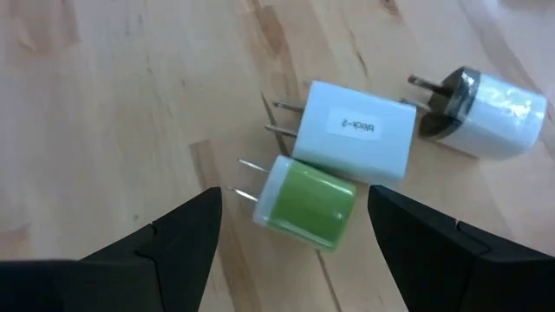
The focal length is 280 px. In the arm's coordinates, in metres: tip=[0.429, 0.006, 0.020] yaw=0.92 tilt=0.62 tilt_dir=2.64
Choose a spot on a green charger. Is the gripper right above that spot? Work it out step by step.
Green charger: at (305, 203)
Where the gripper would land: (303, 201)
Error right in the picture ~ 0.001 m
Error up in the picture ~ -0.001 m
Picture right, in the arm's axes = (cos(yaw), sin(yaw)) = (cos(0.92), sin(0.92)) = (0.606, 0.796)
Picture up, in the arm's axes = (-sin(yaw), cos(yaw)) = (-0.796, 0.606)
Move = error right * picture right + error up * picture up = 0.001 * (0.606, 0.796) + (-0.001) * (-0.796, 0.606) = (0.001, 0.000) m
Target = tip + move = (0.429, 0.006) + (0.001, 0.000) = (0.430, 0.006) m
Length of the move = sqrt(0.001**2 + 0.000**2) = 0.001 m
Lined up (within 0.02 m)? 0.001 < 0.02, so yes
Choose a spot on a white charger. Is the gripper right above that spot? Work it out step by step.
White charger: at (482, 120)
Where the gripper would land: (303, 201)
Error right in the picture ~ 0.071 m
Error up in the picture ~ 0.031 m
Picture right, in the arm's axes = (cos(yaw), sin(yaw)) = (cos(0.92), sin(0.92)) = (0.606, 0.796)
Picture up, in the arm's axes = (-sin(yaw), cos(yaw)) = (-0.796, 0.606)
Move = error right * picture right + error up * picture up = 0.071 * (0.606, 0.796) + 0.031 * (-0.796, 0.606) = (0.018, 0.075) m
Target = tip + move = (0.429, 0.006) + (0.018, 0.075) = (0.447, 0.081) m
Length of the move = sqrt(0.018**2 + 0.075**2) = 0.077 m
Lined up (within 0.02 m)? 0.077 >= 0.02, so no
